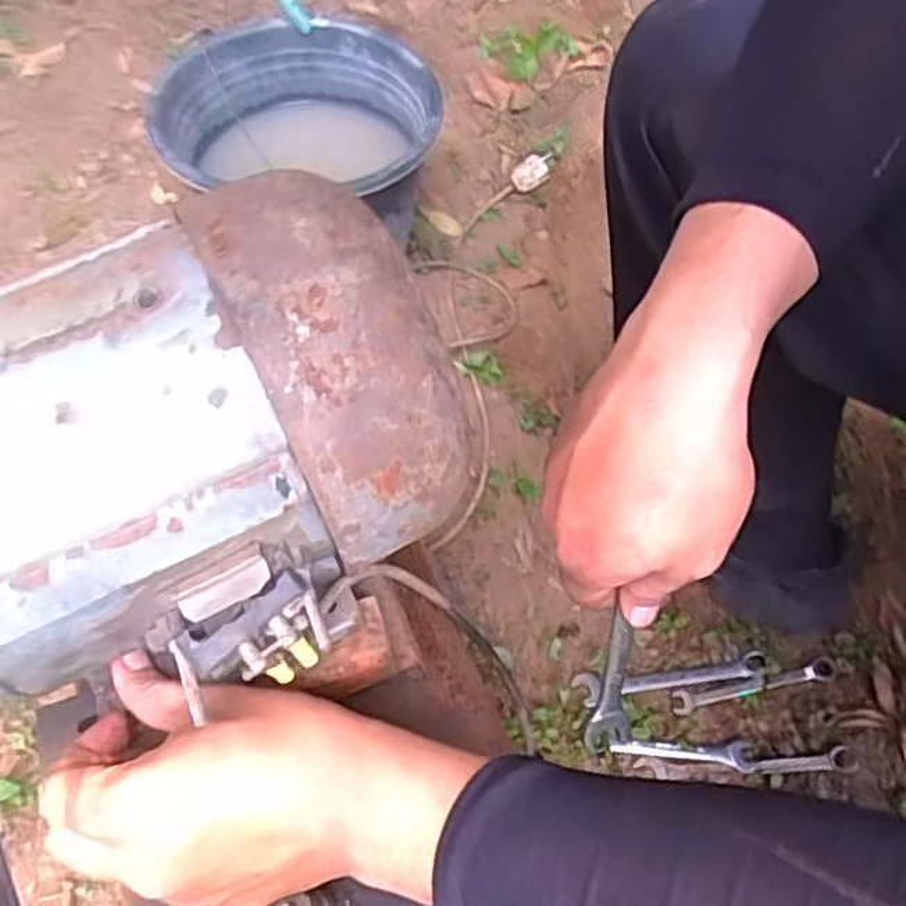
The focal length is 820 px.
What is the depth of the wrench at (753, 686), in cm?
72.9
